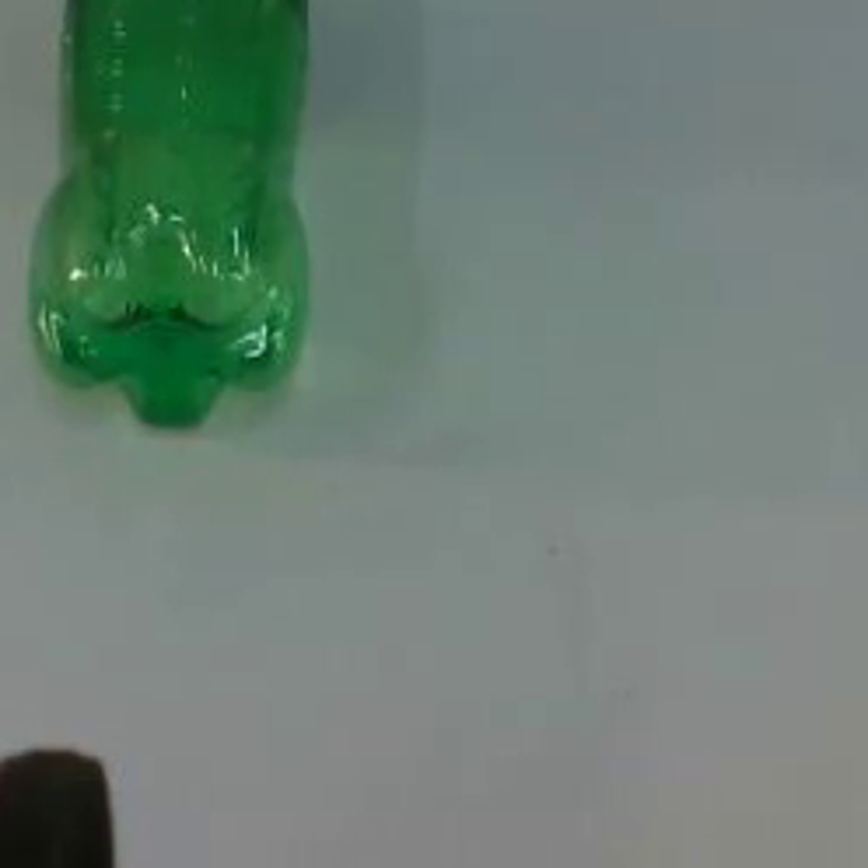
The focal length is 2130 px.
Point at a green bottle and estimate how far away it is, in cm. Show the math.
Location: (166, 260)
Edge pixels: (64, 47), (306, 47)
Span in the image = 306 - 64 = 242 px
Real span: about 5.6 cm
Depth = focal length * real span / span in the image = 2130 * 5.6 / 242 = 49.3 cm
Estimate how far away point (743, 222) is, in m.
0.523
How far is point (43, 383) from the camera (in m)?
0.491
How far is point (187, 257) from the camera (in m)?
0.450
